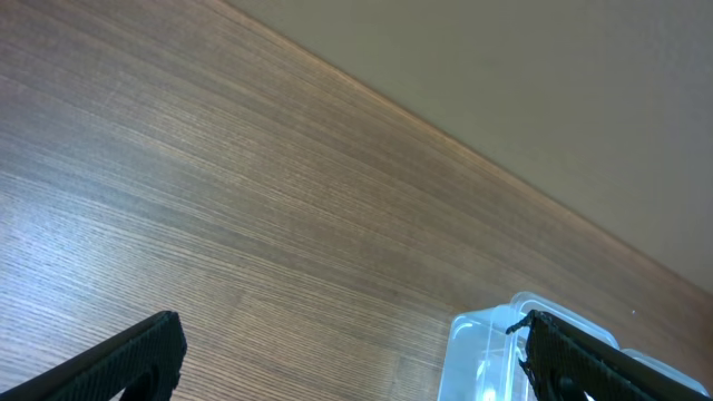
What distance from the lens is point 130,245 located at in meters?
0.293

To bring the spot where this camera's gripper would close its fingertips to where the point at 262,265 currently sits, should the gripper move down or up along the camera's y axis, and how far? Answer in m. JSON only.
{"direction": "down", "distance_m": 0.025}

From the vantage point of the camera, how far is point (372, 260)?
37.7 centimetres

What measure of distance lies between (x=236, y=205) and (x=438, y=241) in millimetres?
226

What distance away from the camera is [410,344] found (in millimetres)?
362

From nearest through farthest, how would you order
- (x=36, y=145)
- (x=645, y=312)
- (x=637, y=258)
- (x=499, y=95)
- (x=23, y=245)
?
1. (x=23, y=245)
2. (x=36, y=145)
3. (x=499, y=95)
4. (x=645, y=312)
5. (x=637, y=258)

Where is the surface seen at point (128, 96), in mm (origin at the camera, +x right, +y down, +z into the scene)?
(-213, -98, 333)

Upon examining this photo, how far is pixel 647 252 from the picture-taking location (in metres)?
0.570

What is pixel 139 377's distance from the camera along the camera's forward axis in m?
0.078

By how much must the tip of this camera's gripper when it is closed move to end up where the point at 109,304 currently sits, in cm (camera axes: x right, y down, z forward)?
(-18.9, 4.5, 17.9)

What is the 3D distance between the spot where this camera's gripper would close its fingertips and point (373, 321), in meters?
0.274

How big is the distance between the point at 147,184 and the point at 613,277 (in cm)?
61.2

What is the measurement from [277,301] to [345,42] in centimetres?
29.1

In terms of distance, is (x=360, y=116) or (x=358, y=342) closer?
(x=358, y=342)

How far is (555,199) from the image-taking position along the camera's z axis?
528 millimetres

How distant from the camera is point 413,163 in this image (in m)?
0.444

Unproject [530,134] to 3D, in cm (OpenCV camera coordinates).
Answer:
(21.3, -8.2, 44.2)

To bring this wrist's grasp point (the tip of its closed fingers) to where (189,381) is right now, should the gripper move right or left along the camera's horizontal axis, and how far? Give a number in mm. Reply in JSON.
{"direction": "left", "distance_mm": 129}

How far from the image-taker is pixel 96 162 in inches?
11.95

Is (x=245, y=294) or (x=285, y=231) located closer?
(x=245, y=294)

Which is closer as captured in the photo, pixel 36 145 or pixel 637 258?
pixel 36 145

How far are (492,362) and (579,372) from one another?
10.13 inches

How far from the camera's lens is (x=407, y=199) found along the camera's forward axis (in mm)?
422

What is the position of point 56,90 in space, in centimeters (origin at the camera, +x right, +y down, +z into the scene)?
(-26.1, -9.6, 31.0)

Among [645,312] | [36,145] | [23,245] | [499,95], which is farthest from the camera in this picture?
[645,312]

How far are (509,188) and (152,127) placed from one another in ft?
1.433

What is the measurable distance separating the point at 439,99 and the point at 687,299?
541 millimetres
